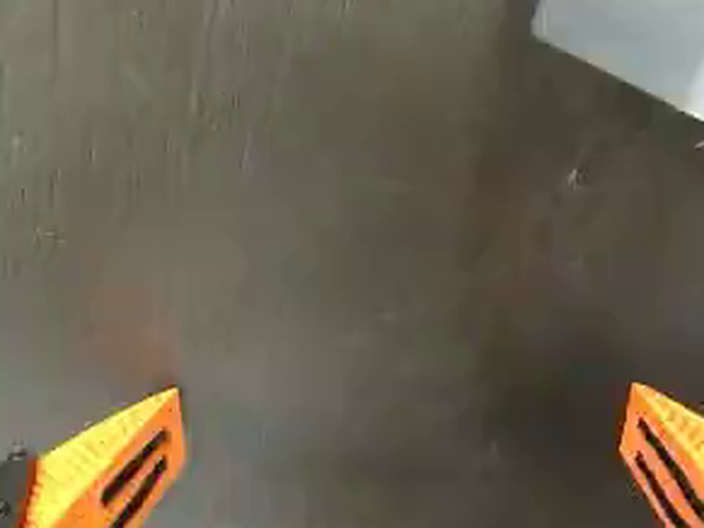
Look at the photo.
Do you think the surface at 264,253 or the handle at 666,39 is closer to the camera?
the handle at 666,39
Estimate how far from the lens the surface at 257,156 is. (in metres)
0.146 metres
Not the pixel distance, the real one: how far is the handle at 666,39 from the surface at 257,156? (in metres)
0.093 metres
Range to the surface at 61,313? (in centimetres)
16.1 centimetres
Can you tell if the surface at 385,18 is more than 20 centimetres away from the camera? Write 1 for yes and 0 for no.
0
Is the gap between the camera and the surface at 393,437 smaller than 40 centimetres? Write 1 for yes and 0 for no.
1
